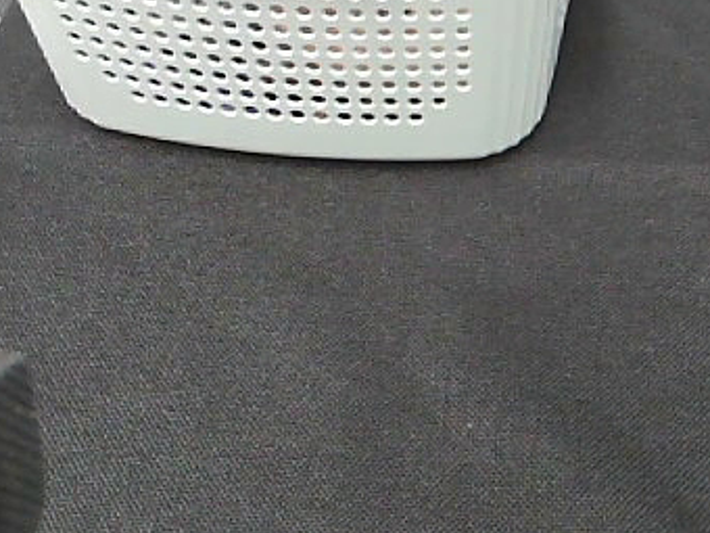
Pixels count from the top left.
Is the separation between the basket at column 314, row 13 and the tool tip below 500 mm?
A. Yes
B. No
A. Yes
